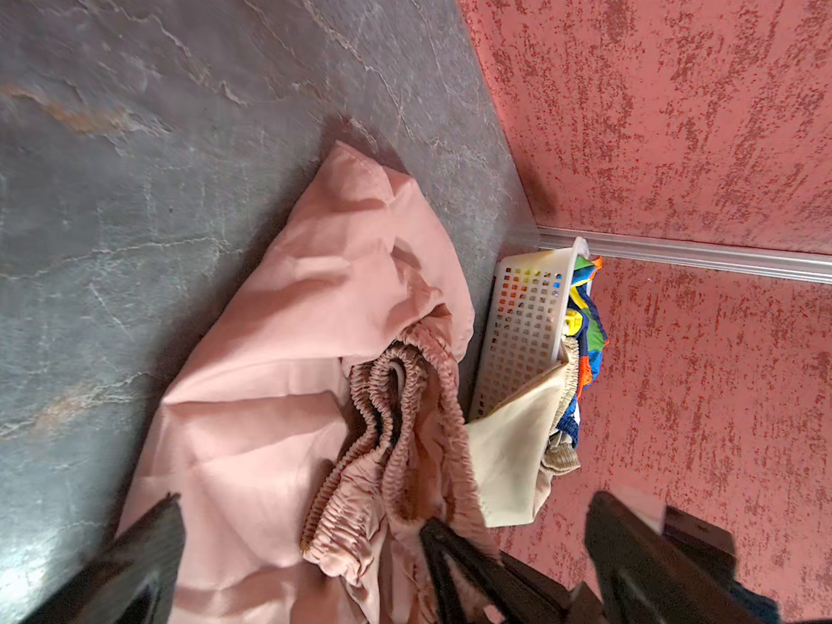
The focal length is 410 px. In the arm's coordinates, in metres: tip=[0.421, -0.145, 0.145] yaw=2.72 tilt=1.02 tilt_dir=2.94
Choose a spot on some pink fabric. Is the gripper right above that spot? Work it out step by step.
Pink fabric: at (359, 268)
Where the gripper would land: (97, 370)
Offset right in the picture ~ 0.127 m
Offset up in the picture ~ 0.017 m
Picture right, in the arm's axes = (cos(yaw), sin(yaw)) = (cos(2.72), sin(2.72)) = (-0.912, 0.409)
Picture up, in the arm's axes = (-sin(yaw), cos(yaw)) = (-0.409, -0.912)
Move = offset right * picture right + offset up * picture up = 0.127 * (-0.912, 0.409) + 0.017 * (-0.409, -0.912) = (-0.123, 0.036) m
Target = tip + move = (0.421, -0.145) + (-0.123, 0.036) = (0.298, -0.109) m
Distance to move = sqrt((-0.123)**2 + 0.036**2) = 0.128 m
Lined up (within 0.02 m)? 0.128 >= 0.02, so no
